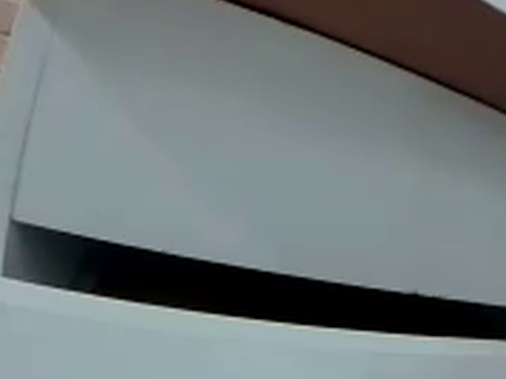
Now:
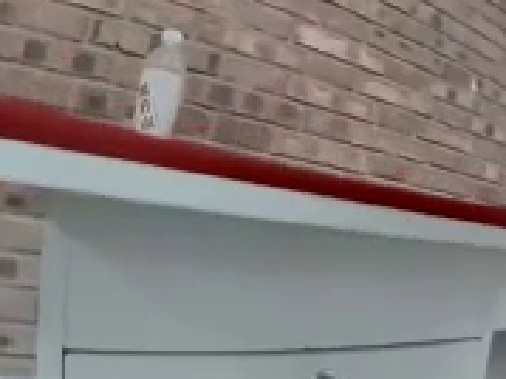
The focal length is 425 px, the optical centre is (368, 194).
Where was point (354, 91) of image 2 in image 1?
hidden
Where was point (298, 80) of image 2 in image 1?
hidden
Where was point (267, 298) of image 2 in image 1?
[367, 195]
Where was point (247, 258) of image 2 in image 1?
[345, 120]
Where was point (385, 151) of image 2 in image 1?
hidden
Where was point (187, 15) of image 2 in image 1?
out of view
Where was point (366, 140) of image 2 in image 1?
hidden
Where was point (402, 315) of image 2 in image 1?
out of view
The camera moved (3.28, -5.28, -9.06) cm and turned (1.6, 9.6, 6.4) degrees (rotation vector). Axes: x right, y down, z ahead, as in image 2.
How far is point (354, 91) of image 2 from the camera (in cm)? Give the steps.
Same point in image 1: hidden, so can't triangulate
Depth by eye ≈ 93.2 cm
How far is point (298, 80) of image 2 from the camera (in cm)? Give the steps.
Same point in image 1: hidden, so can't triangulate
Depth by eye ≈ 85.2 cm
